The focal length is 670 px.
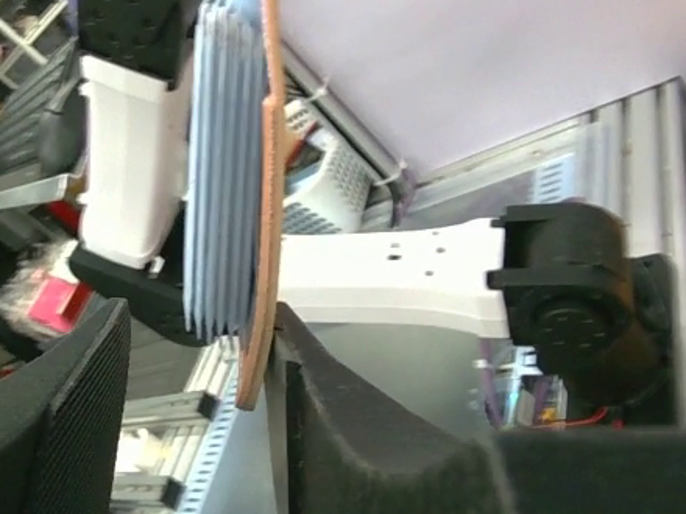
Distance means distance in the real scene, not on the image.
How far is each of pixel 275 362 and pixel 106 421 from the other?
3.0 centimetres

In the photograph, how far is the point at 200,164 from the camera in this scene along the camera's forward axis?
0.381ft

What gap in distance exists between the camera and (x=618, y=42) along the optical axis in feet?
2.119

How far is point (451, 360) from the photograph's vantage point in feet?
2.014

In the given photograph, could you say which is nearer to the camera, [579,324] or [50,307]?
[579,324]

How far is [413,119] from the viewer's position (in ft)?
2.498

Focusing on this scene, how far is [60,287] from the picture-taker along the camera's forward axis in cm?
336.2

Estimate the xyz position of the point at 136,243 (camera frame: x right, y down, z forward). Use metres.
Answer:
(-0.142, -0.009, 0.446)

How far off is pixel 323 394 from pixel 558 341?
0.356 m

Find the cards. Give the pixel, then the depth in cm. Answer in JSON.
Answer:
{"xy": [222, 168], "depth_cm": 11.7}

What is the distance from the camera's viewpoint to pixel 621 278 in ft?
1.346

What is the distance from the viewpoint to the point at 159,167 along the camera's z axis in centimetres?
40.3

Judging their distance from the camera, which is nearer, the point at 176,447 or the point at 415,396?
the point at 415,396

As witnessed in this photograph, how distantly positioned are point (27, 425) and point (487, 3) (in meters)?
0.644

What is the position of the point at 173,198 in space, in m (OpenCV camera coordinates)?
(-0.115, -0.040, 0.444)

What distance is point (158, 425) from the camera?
83.5cm

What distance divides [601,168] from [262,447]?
420 mm
